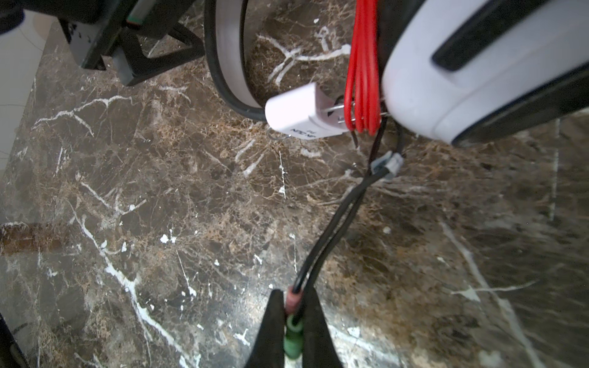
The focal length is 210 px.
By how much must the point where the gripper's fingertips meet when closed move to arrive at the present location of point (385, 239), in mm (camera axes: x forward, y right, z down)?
(27, 54, -19)

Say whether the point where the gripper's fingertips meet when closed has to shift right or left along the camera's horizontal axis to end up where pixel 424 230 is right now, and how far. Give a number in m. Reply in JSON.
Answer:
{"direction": "right", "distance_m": 0.073}

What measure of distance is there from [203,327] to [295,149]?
0.492 feet

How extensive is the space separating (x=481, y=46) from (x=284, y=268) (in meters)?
0.138

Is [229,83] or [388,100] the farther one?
[229,83]

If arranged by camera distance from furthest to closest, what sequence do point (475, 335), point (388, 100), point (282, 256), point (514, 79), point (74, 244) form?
1. point (74, 244)
2. point (282, 256)
3. point (475, 335)
4. point (388, 100)
5. point (514, 79)

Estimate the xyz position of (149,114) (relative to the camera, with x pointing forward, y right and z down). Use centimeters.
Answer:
(23.5, -16.5, -7.2)

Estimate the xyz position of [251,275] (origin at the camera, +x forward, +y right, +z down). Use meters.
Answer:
(0.153, -0.032, 0.065)

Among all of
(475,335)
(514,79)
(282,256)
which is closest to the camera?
(514,79)

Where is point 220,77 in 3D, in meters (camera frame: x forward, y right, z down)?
(0.157, -0.056, -0.074)

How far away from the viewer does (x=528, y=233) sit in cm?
9.7

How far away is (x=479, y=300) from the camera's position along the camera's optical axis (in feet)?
0.331

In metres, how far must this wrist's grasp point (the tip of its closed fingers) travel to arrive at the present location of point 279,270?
0.052

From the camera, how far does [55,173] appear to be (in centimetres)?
31.2

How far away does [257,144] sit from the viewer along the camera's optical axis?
0.551ft

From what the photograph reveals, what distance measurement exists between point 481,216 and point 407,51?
3.62 inches

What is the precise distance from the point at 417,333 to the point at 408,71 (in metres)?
0.120

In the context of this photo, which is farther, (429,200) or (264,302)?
(264,302)

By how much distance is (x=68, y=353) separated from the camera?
23.2cm

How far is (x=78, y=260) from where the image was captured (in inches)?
9.90

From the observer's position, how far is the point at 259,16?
0.188 m

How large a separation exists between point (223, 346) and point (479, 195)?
7.47 inches

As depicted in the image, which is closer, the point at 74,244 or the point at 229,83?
the point at 229,83

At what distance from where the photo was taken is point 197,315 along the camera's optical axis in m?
0.167

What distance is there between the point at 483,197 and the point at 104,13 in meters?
0.226

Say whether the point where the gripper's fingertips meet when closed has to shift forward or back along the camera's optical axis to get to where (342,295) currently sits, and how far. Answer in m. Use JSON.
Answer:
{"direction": "forward", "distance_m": 0.031}

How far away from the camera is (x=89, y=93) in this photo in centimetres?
30.5
